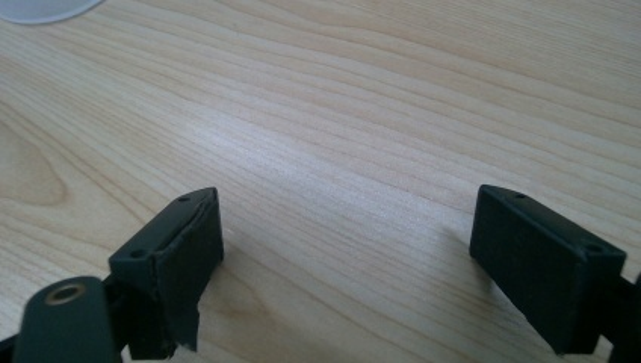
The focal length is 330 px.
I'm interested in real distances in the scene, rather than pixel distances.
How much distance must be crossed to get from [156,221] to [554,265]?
0.08 meters

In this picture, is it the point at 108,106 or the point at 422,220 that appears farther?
the point at 108,106

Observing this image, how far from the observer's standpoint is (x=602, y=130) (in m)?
0.13

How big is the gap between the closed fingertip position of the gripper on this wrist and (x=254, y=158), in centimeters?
3.8

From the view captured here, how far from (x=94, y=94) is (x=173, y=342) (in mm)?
120

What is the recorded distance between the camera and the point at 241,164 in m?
0.12

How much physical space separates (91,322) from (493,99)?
149 millimetres

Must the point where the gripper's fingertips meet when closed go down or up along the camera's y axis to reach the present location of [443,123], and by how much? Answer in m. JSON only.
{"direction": "up", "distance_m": 0.030}

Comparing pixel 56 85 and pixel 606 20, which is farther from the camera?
pixel 606 20

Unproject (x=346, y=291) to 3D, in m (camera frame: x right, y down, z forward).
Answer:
(0.008, 0.033, 0.100)

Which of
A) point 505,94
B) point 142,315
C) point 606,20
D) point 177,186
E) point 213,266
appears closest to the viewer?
point 142,315

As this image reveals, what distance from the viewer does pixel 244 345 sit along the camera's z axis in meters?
0.09

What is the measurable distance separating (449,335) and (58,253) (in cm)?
12.3

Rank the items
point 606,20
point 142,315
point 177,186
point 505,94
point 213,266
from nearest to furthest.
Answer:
point 142,315, point 213,266, point 177,186, point 505,94, point 606,20

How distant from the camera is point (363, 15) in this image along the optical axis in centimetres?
16.2

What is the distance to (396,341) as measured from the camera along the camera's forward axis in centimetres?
9.3

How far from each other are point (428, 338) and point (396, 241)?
0.03 meters

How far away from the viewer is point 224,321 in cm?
9.5

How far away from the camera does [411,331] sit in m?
0.10

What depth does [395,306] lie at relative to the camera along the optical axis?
9.8cm

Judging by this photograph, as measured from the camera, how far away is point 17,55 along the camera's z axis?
0.15m

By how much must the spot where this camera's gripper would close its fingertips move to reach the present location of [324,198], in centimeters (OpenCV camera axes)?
(-0.7, 0.0, 0.2)

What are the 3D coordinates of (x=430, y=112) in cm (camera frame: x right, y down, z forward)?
(4.5, -2.8, 13.3)

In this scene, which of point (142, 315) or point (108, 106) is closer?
point (142, 315)

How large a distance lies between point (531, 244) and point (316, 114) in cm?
8.8

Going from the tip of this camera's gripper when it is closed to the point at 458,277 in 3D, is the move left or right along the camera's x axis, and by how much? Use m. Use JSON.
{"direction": "right", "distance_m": 0.034}

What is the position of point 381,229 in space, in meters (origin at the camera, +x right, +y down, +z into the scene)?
(0.021, 0.016, 0.109)
